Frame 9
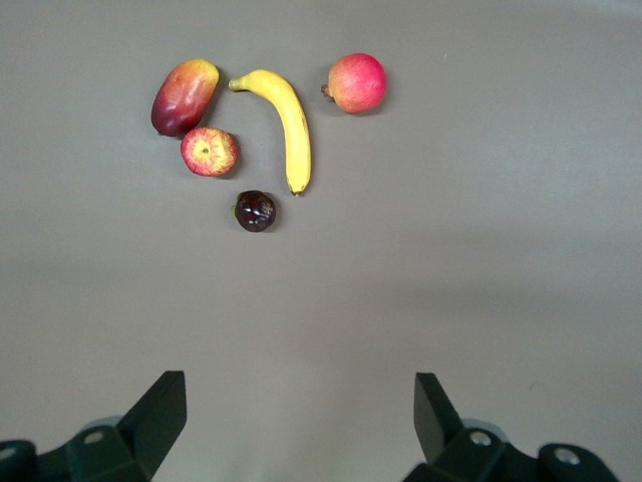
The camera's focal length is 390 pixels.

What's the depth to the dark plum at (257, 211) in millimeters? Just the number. 556
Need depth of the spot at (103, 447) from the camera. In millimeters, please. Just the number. 100
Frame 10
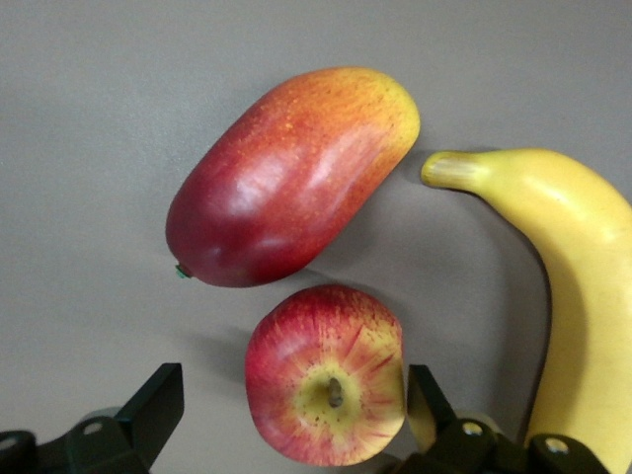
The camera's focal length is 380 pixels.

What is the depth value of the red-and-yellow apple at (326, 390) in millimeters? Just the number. 145
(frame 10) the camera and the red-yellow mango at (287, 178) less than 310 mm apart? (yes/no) Yes.
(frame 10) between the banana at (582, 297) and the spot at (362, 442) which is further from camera banana at (582, 297)
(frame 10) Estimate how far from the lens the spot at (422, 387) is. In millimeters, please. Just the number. 131
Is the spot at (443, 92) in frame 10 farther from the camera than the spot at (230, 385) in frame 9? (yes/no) No.
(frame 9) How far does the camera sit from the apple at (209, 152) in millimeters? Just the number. 531
